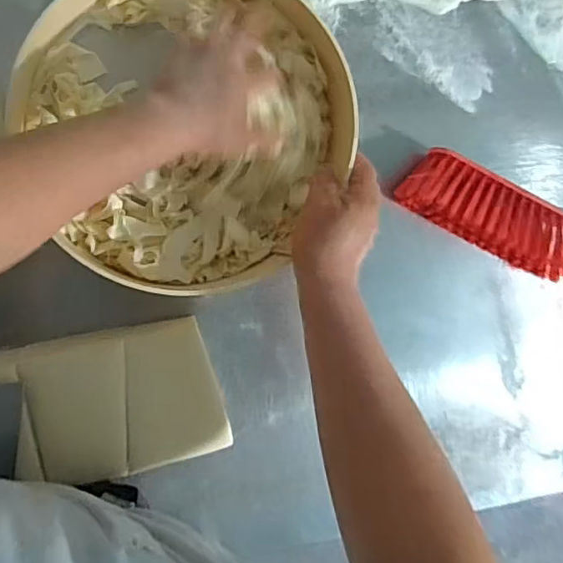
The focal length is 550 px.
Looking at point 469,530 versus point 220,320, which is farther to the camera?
point 220,320

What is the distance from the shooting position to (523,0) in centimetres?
58.2

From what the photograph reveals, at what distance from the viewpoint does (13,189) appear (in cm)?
32.6

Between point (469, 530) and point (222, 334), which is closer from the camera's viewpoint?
point (469, 530)

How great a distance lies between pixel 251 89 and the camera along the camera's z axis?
1.509ft

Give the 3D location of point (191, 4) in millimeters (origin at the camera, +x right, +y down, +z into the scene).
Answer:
(-83, -261, 466)

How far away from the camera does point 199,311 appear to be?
52.4 cm

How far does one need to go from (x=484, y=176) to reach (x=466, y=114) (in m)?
0.082

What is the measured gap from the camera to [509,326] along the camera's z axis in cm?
60.7

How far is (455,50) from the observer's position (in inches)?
22.52

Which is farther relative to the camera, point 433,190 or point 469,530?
point 433,190

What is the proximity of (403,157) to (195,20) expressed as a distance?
25.3cm

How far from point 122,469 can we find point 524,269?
41.9 centimetres

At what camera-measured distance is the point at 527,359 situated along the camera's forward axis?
0.615 meters

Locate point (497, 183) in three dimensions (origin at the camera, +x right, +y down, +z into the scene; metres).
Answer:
(0.200, -0.101, 0.550)

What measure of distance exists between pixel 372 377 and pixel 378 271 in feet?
0.577

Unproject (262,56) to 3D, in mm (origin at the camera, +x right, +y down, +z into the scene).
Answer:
(-17, -206, 470)

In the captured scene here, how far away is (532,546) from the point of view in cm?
150.7

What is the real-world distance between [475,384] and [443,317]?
0.068m

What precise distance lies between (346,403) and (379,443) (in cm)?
3.1

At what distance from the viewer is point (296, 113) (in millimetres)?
489
